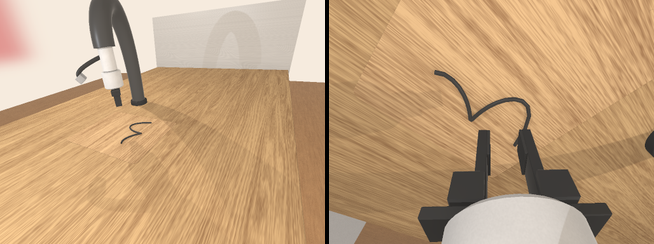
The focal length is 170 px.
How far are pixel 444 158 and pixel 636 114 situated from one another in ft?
1.099

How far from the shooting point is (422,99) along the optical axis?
246 millimetres

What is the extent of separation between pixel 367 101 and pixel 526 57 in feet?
0.781

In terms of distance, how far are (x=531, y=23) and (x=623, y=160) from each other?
12.31 inches

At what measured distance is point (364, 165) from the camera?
337 millimetres

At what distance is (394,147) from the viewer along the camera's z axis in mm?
307

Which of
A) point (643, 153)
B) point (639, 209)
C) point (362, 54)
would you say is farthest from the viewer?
point (639, 209)

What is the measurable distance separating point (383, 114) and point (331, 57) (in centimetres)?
9.3

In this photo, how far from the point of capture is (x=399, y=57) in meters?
0.212

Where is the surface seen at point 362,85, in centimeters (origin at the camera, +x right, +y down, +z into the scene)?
(-18.1, -5.0, 23.5)

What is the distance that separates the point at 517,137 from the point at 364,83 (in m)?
0.241

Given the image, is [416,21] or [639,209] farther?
[639,209]

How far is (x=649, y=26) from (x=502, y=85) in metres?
0.179

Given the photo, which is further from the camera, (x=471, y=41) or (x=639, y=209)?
(x=639, y=209)

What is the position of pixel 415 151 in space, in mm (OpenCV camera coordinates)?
(-142, 56, 314)

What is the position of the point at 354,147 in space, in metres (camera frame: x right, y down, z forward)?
(-0.251, 0.048, 0.309)

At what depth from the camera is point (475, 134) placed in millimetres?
285

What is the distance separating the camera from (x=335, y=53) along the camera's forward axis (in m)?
0.211

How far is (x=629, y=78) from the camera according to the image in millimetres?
225

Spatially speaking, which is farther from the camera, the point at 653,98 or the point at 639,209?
the point at 639,209

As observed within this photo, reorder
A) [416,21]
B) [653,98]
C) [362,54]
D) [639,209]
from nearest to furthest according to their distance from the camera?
[416,21], [362,54], [653,98], [639,209]

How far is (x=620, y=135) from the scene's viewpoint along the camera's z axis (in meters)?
0.286

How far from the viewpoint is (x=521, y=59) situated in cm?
21.2
